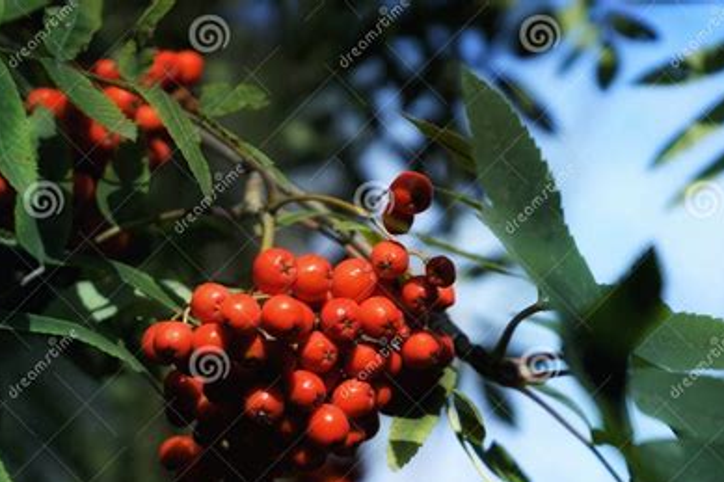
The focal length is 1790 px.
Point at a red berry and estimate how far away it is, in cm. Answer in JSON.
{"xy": [427, 350], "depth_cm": 42.5}
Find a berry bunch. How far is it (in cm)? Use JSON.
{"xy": [298, 365], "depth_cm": 42.9}
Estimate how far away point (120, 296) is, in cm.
46.7
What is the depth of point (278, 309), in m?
0.414
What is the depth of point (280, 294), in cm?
42.8
